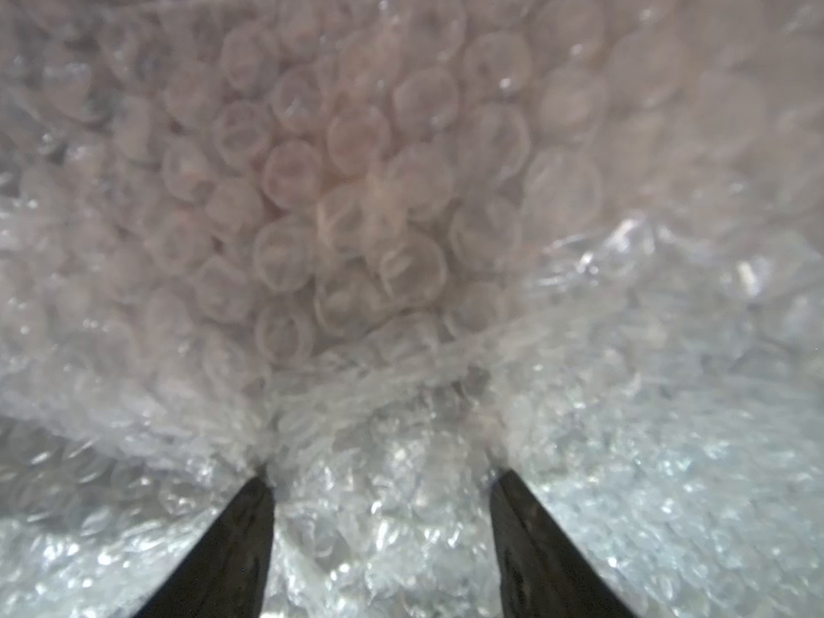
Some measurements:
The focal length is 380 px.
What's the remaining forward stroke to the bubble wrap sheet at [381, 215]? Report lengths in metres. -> 0.006 m
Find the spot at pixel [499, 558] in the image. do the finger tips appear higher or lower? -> higher
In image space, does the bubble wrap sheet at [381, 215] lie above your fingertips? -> yes
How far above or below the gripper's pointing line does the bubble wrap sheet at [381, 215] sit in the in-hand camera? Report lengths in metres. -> 0.065 m up
